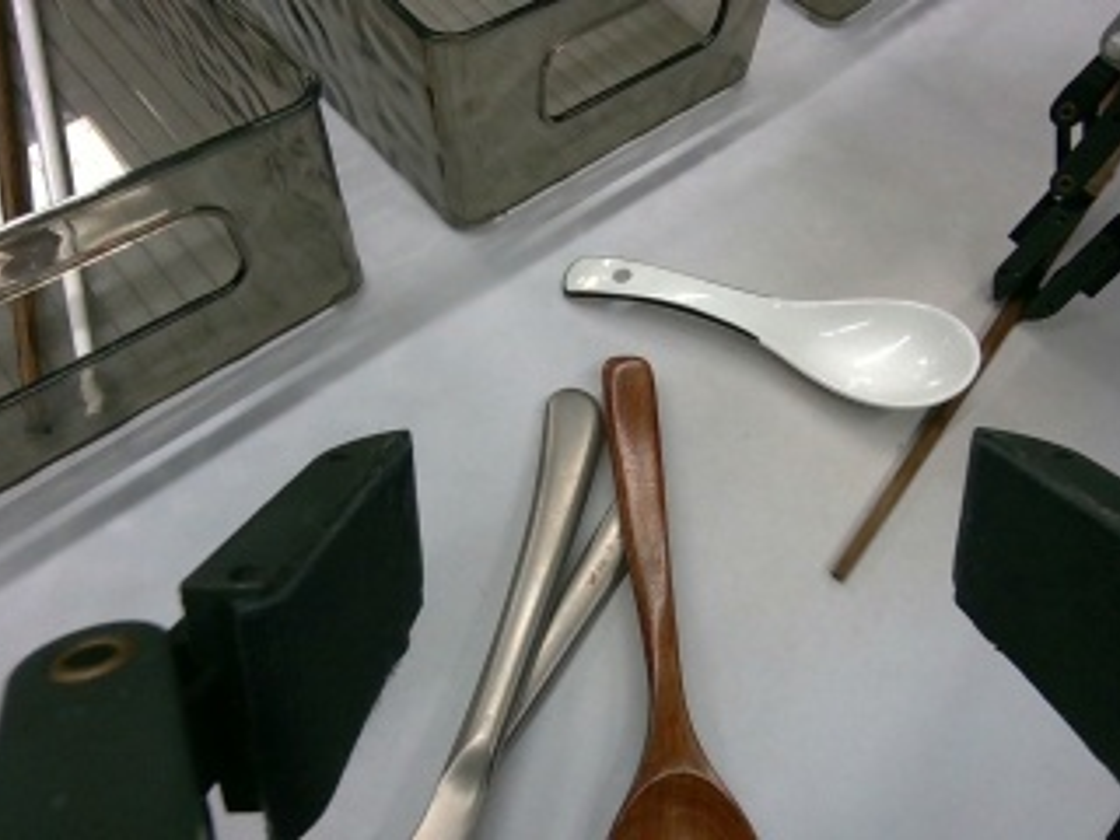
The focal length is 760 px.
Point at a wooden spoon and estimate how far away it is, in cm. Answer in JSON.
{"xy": [677, 803], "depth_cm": 18.1}
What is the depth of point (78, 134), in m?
0.264
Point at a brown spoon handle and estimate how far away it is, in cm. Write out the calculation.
Location: (631, 425)
Opposite edges: (624, 357), (674, 753)
Apparent size = √((674 − 624)² + (753 − 357)²) = 399 px
Actual size ≈ 11.2 cm
Distance = focal length × actual size / apparent size = 760 × 11.2 / 399 = 21.3 cm
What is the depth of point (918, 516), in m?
0.235
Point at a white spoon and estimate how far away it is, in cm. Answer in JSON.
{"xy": [890, 351], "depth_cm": 24.5}
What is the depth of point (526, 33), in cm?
21.2
